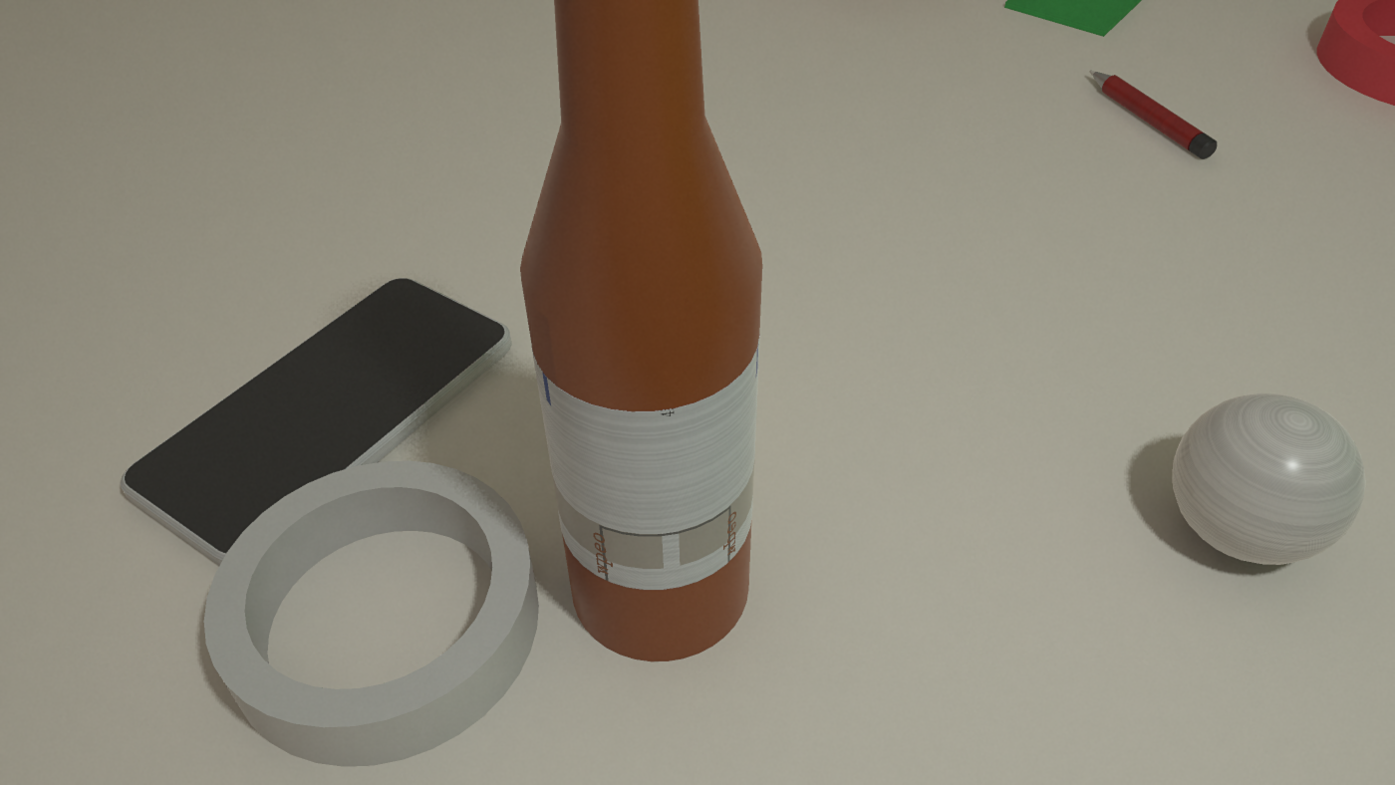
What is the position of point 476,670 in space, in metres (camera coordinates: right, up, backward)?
(-0.065, -0.082, -0.313)

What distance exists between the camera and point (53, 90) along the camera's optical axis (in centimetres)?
60.3

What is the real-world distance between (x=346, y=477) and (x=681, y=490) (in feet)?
0.467

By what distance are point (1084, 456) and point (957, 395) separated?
0.175 ft

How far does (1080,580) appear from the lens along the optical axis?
36.2 centimetres

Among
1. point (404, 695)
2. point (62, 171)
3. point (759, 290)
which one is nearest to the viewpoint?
point (759, 290)

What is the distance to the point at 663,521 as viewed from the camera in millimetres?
291

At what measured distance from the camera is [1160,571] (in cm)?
36.5

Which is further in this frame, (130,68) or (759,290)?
(130,68)

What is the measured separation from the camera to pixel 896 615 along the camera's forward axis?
0.353 meters

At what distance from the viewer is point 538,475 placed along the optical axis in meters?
0.398

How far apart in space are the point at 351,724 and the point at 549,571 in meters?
0.087

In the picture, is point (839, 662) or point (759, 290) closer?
point (759, 290)

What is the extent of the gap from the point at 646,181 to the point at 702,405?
0.062 m

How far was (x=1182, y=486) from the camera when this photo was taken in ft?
1.165

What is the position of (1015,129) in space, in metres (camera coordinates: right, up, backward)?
(0.168, 0.139, -0.565)

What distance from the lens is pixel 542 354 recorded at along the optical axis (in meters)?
0.264
